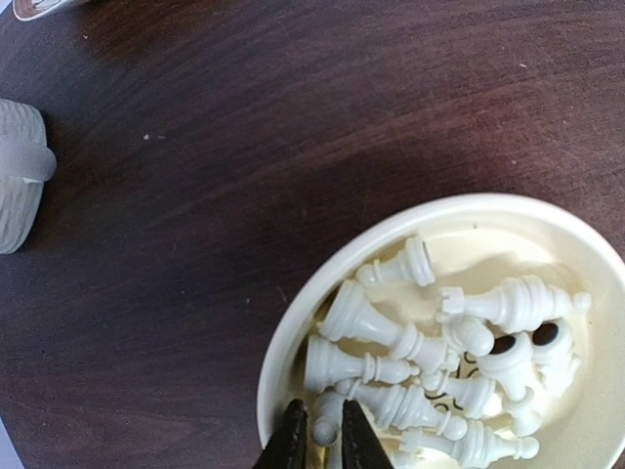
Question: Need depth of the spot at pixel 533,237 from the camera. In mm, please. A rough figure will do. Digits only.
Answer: 89

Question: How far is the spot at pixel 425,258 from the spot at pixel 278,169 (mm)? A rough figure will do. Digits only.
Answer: 65

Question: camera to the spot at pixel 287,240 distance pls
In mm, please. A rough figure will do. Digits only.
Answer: 123

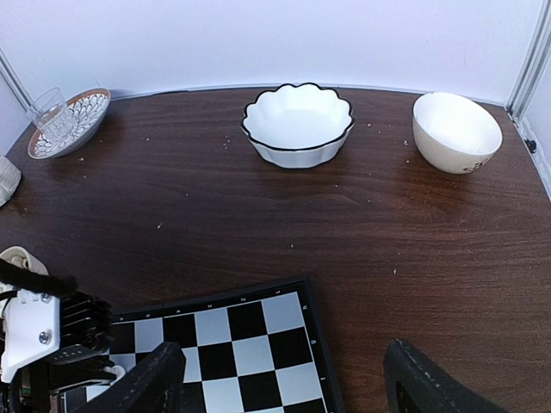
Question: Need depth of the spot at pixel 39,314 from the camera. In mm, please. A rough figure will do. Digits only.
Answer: 115

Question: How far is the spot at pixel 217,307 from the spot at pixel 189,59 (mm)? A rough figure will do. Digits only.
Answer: 445

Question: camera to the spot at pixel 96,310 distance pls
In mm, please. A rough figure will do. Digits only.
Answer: 131

